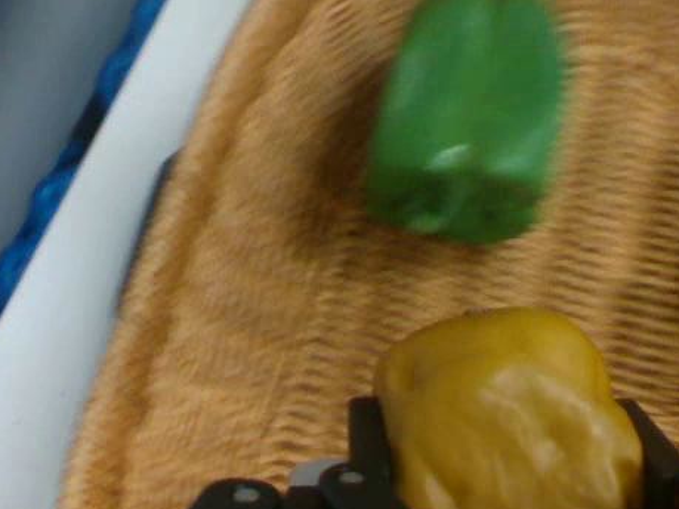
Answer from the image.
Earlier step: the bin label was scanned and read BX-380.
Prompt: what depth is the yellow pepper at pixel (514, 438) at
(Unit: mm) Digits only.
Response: 151

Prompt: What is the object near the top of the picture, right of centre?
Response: It is a green pepper.

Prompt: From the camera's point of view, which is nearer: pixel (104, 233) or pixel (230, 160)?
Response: pixel (230, 160)

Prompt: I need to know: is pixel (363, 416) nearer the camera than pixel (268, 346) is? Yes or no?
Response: yes

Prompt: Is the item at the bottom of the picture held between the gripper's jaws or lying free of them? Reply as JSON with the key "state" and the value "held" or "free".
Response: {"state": "held"}

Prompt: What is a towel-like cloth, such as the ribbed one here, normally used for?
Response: It is normally used for drying or wiping things.

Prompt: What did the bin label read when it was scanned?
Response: BX-380

